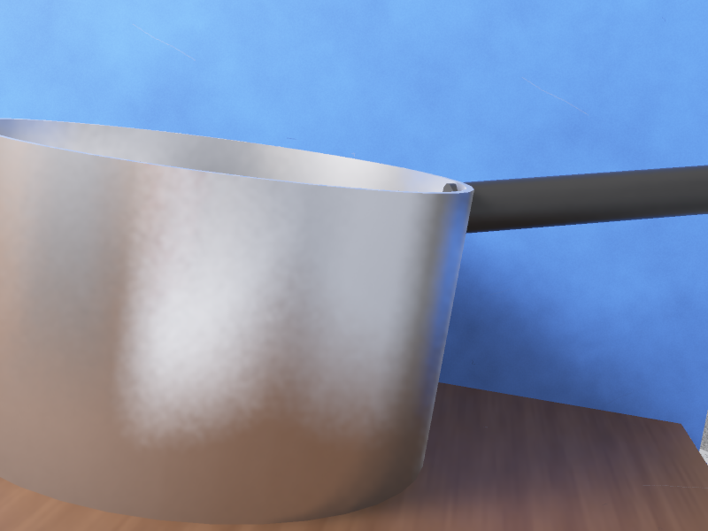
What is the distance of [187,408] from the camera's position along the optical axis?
320 millimetres

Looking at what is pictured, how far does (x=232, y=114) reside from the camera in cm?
53.6

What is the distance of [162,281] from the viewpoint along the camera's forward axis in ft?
1.02

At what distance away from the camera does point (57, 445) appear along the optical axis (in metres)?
0.33

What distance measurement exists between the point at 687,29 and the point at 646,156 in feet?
0.21

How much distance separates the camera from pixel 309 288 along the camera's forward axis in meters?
0.32

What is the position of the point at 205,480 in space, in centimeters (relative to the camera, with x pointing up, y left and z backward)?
(-7.0, 4.8, -32.6)

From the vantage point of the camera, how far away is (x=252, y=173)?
0.50 m

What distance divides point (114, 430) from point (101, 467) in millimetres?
14

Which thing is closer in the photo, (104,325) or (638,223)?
(104,325)

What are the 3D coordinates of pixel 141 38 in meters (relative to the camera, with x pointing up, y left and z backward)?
(0.122, 0.114, -0.537)

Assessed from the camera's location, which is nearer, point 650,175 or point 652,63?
point 650,175

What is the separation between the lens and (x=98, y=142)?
0.47 meters

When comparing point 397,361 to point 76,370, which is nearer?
point 76,370

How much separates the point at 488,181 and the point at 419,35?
12.6 centimetres

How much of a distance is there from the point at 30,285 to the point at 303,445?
104mm

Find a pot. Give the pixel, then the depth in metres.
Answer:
[242, 314], 0.316 metres

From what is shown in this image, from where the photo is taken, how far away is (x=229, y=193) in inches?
12.12
